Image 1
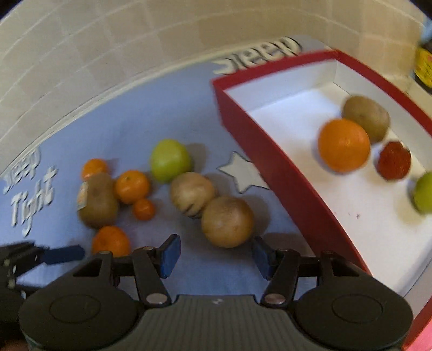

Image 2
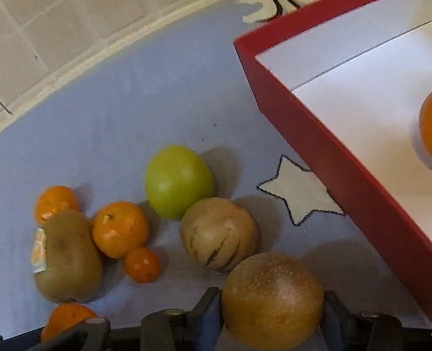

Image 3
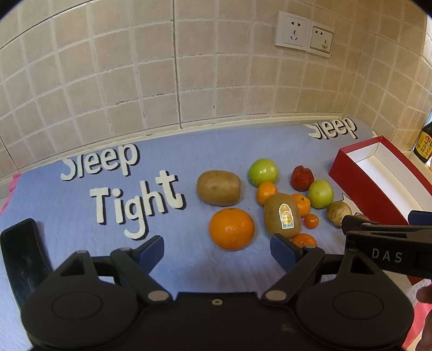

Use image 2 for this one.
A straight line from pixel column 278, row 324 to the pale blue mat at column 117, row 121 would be 26.5 centimetres long.
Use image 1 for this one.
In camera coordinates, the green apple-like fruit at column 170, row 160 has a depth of 19.2 centimetres.
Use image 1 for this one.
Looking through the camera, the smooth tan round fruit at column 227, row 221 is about 14.8 centimetres away.
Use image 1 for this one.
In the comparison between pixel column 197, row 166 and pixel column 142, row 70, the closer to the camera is pixel column 197, row 166.
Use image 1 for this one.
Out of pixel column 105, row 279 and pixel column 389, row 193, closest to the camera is pixel column 105, row 279.
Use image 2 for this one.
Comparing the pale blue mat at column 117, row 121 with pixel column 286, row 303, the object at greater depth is the pale blue mat at column 117, row 121.
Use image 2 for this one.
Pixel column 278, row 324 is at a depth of 11.2 centimetres.
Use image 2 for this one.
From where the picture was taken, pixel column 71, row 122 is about 35.4 centimetres away.
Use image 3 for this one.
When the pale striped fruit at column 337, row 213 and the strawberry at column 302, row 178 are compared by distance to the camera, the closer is the pale striped fruit.
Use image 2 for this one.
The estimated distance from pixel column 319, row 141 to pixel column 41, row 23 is 34.4 centimetres.
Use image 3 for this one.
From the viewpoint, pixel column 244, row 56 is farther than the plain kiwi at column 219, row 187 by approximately 5.2 centimetres.
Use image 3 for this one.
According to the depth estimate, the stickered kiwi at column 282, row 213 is 25.1 centimetres from the camera.
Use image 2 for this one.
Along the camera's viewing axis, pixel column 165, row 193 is 22.0 centimetres out.
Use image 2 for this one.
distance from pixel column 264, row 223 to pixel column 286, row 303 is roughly 10.3 centimetres
